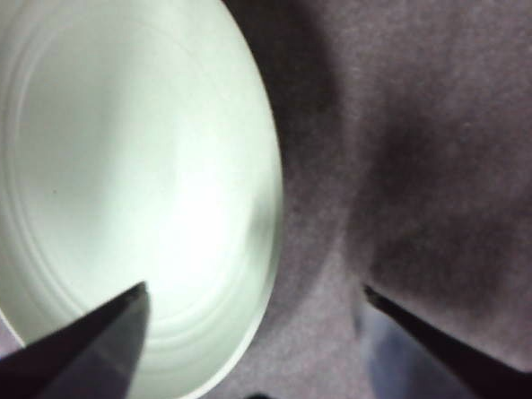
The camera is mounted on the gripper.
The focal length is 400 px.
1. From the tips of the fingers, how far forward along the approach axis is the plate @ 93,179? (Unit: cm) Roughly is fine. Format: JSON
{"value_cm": 7}
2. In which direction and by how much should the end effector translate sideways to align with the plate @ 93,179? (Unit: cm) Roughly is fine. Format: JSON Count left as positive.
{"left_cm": 8}
